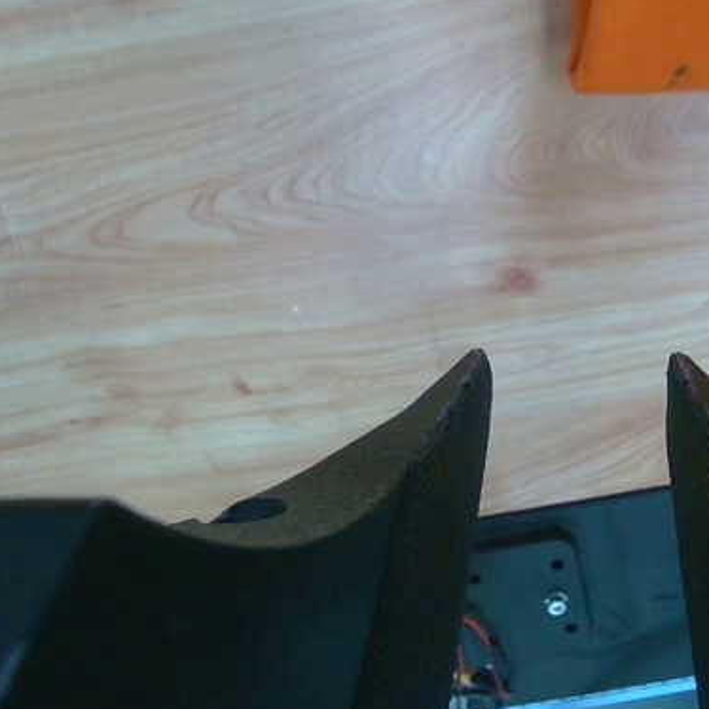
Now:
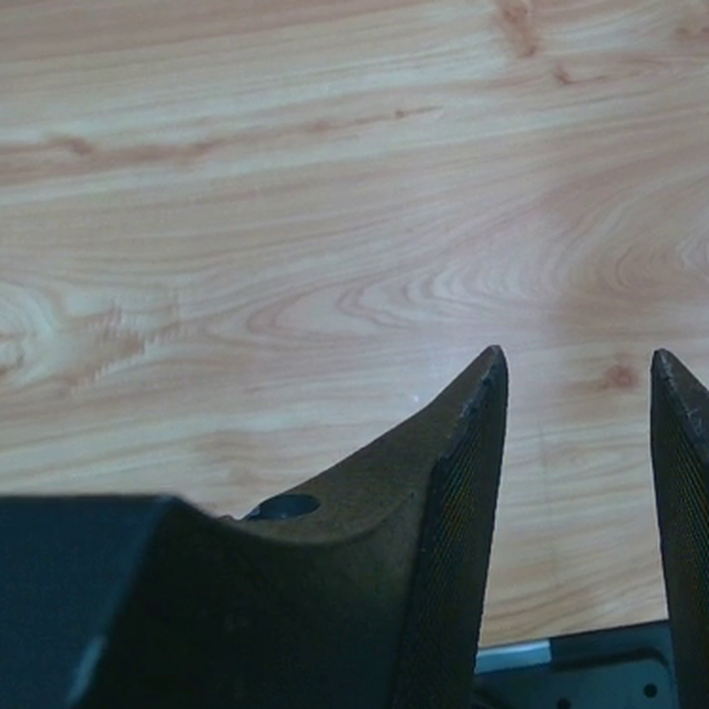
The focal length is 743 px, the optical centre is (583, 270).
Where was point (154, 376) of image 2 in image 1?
out of view
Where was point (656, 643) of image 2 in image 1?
[563, 523]
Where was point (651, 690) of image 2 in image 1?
[557, 565]
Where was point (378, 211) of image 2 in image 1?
[218, 102]
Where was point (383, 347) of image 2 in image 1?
[251, 257]
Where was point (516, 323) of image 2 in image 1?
[397, 226]
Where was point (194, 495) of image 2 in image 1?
[75, 411]
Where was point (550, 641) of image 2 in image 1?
hidden
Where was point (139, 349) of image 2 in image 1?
out of view
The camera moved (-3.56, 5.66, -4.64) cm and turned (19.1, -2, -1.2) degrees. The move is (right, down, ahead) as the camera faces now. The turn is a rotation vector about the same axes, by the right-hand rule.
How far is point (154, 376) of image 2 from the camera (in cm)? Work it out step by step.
Match in image 1: out of view, so can't triangulate
Depth ≈ 33.7 cm
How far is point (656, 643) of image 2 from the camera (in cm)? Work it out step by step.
Match in image 1: (563, 523)
Lens distortion: small
With the camera's turn undone = (563, 523) rotated by (-19.1, 2, 1.2) degrees = (578, 848)
Parallax in y = 848 − 643 = 205 px
Pixels from centre = 848 − 270 = 578 px
Depth = (focal length × move down − pixels from centre × move ahead) / parallax = (743 × 5.66 − 578 × (-4.64)) / 205 = (4205.38 − (-2681.92)) / 205 = 6887.3 / 205 = 33.6 cm
